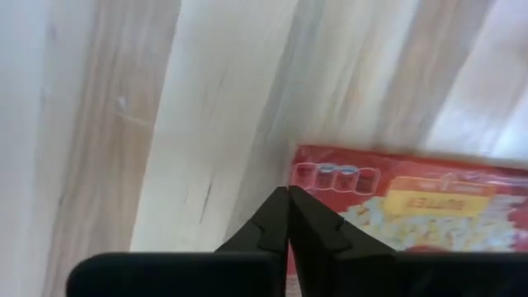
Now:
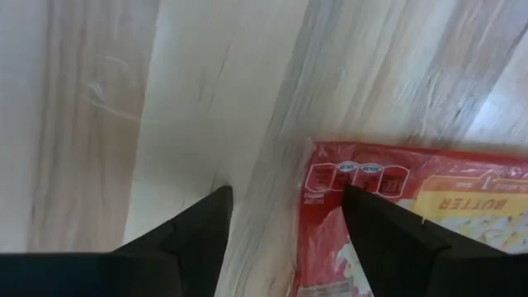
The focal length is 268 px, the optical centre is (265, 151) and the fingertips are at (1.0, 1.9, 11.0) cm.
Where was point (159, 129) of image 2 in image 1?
[169, 136]
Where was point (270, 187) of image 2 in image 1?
[260, 184]
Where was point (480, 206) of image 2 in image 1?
[442, 206]
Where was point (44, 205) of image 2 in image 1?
[69, 200]
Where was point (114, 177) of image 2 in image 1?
[129, 176]
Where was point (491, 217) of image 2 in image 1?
[453, 216]
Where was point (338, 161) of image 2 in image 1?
[319, 161]
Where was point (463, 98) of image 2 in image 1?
[423, 111]
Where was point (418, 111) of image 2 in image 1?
[385, 123]
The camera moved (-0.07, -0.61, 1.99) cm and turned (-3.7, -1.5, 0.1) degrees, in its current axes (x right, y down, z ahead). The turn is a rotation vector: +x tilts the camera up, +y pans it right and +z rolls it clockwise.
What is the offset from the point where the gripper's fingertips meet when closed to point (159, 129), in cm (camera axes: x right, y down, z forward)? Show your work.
Same point in image 1: (169, 136)
Lens distortion: small
With the camera's turn undone = (169, 136) rotated by (3.7, 1.5, -0.1) degrees = (176, 119)
Parallax in x = 176 - 159 = 17 px
Pixels from centre = 176 - 265 = -89 px
Depth = (focal length * move right - pixels from centre * move ahead) / parallax = (268 * (-0.07) - (-89) * 1.99) / 17 = (-18.76 - (-177.11)) / 17 = 158.35 / 17 = 9.3 cm
Right of the camera = (x - centre x) * depth / focal length = (159 - 265) * 9.3 / 268 = -3.7 cm
Down from the camera = (y - centre y) * depth / focal length = (129 - 151) * 9.3 / 268 = -0.8 cm
Offset = (right, down, depth) - fingertips = (-3.7, -0.8, 9.3) - (1.0, 1.9, 11.0) = (-4.7, -2.7, -1.7) cm
Would the fingertips close on that exact spot? no
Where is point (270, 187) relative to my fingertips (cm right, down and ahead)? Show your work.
Same point in image 1: (260, 184)
Lens distortion: small
With the camera's turn undone = (260, 184) rotated by (3.7, 1.5, -0.1) degrees = (267, 167)
Parallax in y = 167 - 187 = -20 px
Pixels from centre = 167 - 151 = 16 px
Depth = (focal length * move down - pixels from centre * move ahead) / parallax = (268 * (-0.61) - 16 * 1.99) / (-20) = (-163.48 - 31.84) / (-20) = -195.32 / (-20) = 9.8 cm
Right of the camera = (x - centre x) * depth / focal length = (270 - 265) * 9.8 / 268 = 0.2 cm
Down from the camera = (y - centre y) * depth / focal length = (187 - 151) * 9.8 / 268 = 1.3 cm
Offset = (right, down, depth) - fingertips = (0.2, 1.3, 9.8) - (1.0, 1.9, 11.0) = (-0.8, -0.6, -1.2) cm
Would the fingertips close on that exact spot? yes
